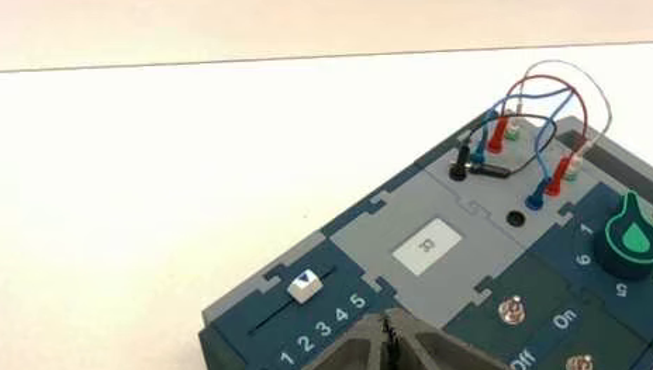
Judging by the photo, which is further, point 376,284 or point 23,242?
point 23,242

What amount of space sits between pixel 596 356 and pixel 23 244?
45.3 centimetres

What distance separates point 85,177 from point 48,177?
33 millimetres

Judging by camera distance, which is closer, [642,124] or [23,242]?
[23,242]

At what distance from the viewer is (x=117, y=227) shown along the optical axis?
0.53m

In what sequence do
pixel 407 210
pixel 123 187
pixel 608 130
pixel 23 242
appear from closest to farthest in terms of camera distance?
1. pixel 407 210
2. pixel 23 242
3. pixel 123 187
4. pixel 608 130

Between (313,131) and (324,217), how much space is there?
110mm

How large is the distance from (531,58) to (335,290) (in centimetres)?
45.4

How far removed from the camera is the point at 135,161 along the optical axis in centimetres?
58.4

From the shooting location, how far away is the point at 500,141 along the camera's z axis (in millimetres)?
485

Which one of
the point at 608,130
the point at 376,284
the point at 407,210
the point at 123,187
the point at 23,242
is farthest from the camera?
the point at 608,130

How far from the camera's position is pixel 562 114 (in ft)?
2.15

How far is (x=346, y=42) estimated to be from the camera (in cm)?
69.1

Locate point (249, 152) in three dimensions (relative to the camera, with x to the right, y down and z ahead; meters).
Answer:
(-0.073, -0.030, 0.597)

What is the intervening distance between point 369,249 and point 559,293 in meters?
0.13

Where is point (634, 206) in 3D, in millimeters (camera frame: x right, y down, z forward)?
(222, 15, 431)

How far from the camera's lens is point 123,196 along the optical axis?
55.5 centimetres

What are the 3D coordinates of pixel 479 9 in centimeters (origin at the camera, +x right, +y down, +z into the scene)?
(16.9, -19.3, 68.4)

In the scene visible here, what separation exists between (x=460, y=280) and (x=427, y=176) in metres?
0.09

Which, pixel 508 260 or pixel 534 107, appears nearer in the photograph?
pixel 508 260

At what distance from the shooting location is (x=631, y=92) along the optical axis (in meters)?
0.69

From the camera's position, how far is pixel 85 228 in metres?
0.53

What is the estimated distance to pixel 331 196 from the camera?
0.57m
